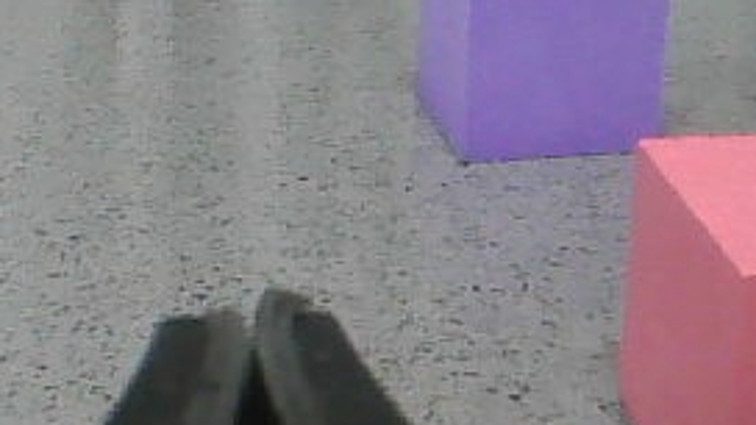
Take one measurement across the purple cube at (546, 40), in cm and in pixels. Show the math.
Physical span ≈ 7.7 cm
Edge pixels: (421, 40), (662, 40)
Span in the image = 662 − 421 = 241 px
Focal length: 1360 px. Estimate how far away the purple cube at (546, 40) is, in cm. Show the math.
Distance = focal length × physical span ÷ span in the image = 1360 × 7.7 ÷ 241 = 43.5 cm
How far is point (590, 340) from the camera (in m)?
0.314
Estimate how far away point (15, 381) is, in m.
0.302
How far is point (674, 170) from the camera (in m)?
0.260
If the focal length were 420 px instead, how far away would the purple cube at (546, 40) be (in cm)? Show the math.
Distance = focal length × physical span ÷ span in the image = 420 × 7.7 ÷ 241 = 13.4 cm
